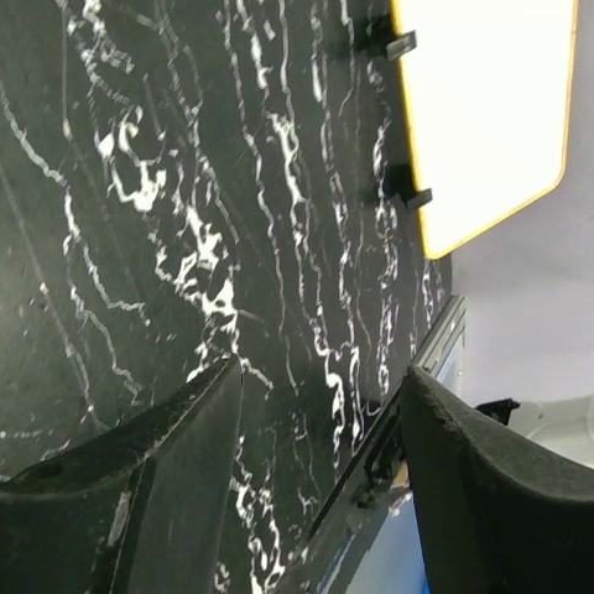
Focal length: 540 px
Left or right of the gripper: the whiteboard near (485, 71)?
Answer: right
I want to know how far the whiteboard is from the camera. (in centimetres)
Answer: 49.8 cm
